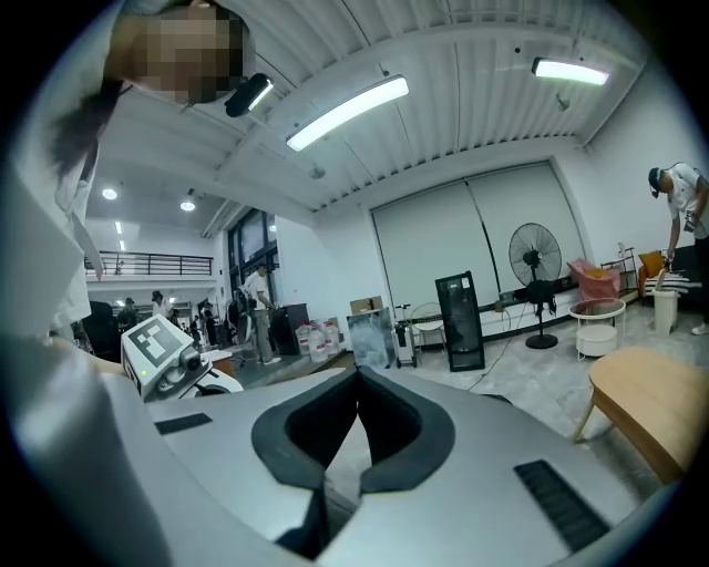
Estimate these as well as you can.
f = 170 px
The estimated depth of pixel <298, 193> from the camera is 2.6 m.
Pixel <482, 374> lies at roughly 1.4 m from the camera.
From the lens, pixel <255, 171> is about 1.8 m away.
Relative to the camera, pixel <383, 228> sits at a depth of 3.0 m.
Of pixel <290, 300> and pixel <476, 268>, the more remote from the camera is pixel <290, 300>.
